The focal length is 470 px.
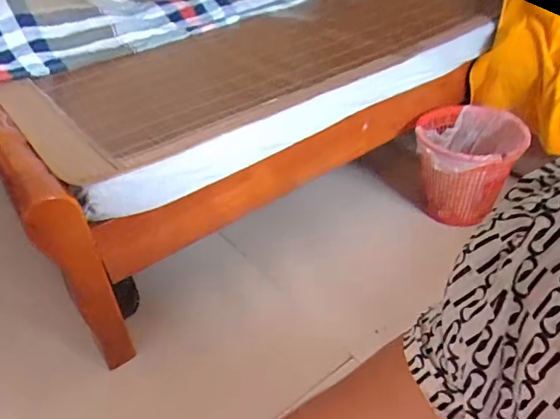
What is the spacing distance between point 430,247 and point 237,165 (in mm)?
800

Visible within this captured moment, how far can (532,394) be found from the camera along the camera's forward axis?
0.235 m

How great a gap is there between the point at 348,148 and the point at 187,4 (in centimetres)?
101.3

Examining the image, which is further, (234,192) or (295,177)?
(295,177)

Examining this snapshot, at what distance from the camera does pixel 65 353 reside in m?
1.212

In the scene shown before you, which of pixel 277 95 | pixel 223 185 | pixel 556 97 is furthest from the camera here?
pixel 556 97

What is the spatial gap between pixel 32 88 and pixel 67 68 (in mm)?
183

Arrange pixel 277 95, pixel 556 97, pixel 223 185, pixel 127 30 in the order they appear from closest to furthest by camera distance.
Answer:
pixel 223 185 → pixel 277 95 → pixel 556 97 → pixel 127 30

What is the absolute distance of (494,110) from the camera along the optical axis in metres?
1.461

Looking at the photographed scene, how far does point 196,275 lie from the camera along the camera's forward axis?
1.260 meters

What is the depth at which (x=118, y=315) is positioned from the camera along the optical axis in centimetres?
103.9

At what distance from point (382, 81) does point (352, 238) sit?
1.542 ft

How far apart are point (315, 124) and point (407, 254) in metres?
0.601

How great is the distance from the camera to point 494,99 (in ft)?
4.783

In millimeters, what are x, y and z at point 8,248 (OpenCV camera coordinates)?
(-878, 127, 1531)

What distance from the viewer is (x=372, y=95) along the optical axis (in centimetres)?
125.9

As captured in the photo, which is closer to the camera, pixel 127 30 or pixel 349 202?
pixel 349 202

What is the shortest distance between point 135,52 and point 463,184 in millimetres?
1113

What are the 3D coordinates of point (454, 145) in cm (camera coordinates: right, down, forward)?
(52.0, -19.2, 141.5)

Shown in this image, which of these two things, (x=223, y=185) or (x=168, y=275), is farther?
(x=168, y=275)

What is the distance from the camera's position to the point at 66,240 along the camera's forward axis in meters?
0.882

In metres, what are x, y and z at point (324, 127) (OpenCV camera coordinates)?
(0.110, -0.202, 1.170)

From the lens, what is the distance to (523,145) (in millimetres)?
1253
